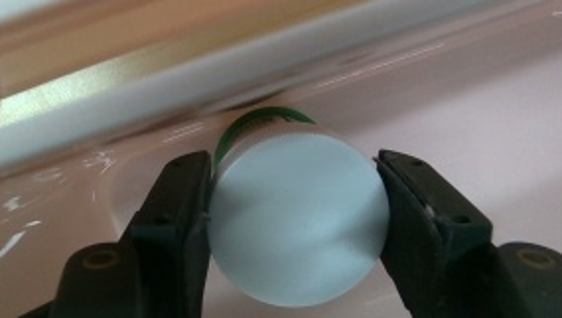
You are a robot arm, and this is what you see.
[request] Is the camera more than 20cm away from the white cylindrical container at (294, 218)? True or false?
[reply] false
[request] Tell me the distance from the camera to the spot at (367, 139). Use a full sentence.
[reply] The camera's distance to the spot at (367, 139) comes out to 16.2cm.
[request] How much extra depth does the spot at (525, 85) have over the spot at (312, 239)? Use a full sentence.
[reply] The depth gap between the spot at (312, 239) and the farther spot at (525, 85) is 7.1cm.
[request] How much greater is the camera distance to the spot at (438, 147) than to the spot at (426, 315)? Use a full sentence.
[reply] The depth offset of the spot at (438, 147) relative to the spot at (426, 315) is 8.5cm.
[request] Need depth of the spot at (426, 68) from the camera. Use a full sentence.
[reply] The camera sees the spot at (426, 68) at a depth of 15.9cm.
